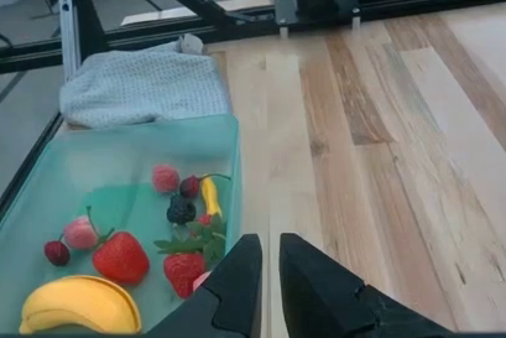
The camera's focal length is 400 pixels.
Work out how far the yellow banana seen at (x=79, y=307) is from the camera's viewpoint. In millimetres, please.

287 mm

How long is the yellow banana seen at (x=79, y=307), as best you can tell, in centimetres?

8 cm

